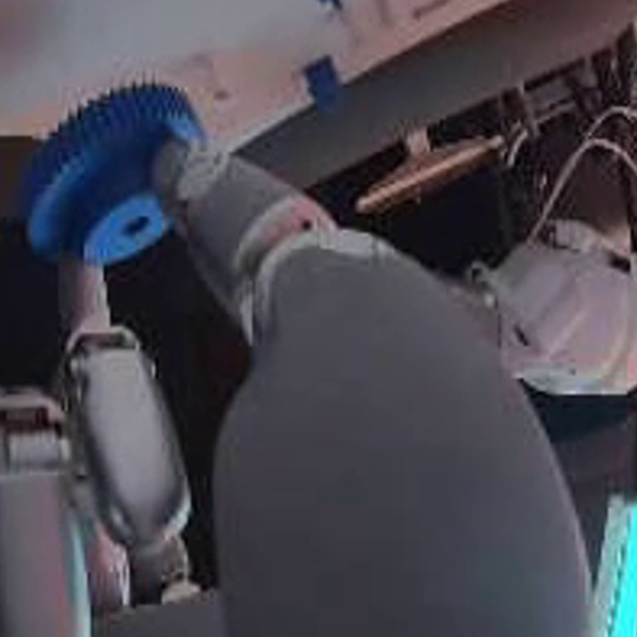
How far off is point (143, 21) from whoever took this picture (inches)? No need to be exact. 6in
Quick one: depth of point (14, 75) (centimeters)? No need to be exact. 13cm
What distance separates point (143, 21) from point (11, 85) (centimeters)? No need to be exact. 5cm
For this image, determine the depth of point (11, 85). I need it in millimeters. 129mm
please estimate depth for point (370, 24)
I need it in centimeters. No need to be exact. 24cm
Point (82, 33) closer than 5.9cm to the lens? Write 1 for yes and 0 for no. 0
